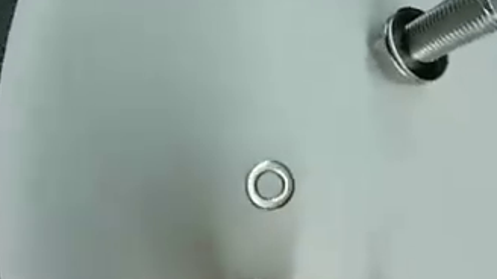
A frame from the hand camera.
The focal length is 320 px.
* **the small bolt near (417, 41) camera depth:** 115 mm
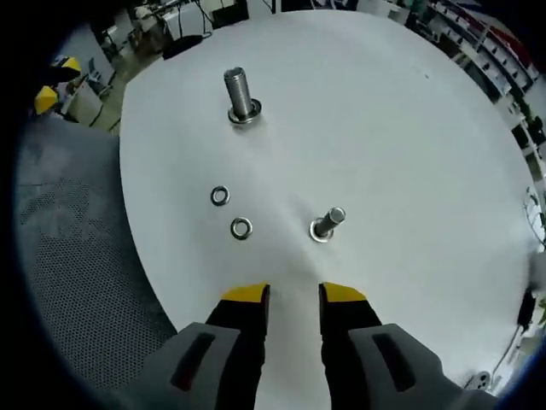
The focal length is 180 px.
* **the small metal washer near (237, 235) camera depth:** 147 mm
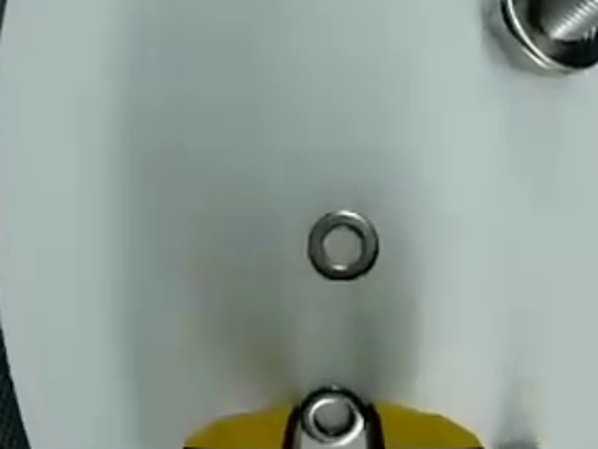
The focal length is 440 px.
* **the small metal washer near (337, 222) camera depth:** 122 mm
